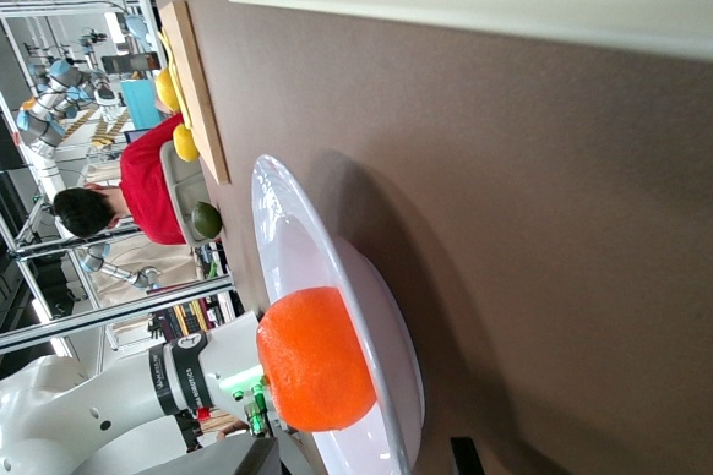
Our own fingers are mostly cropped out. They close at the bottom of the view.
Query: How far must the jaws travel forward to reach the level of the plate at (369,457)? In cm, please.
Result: 10.0 cm
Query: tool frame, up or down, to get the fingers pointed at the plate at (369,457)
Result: Down
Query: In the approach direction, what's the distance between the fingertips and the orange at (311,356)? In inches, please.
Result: 1.7 in
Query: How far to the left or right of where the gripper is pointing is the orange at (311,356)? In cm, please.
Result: Left 2.5 cm
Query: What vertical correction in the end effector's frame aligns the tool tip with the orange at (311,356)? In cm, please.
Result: Up 2.4 cm
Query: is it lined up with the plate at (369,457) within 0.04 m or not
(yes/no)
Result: No
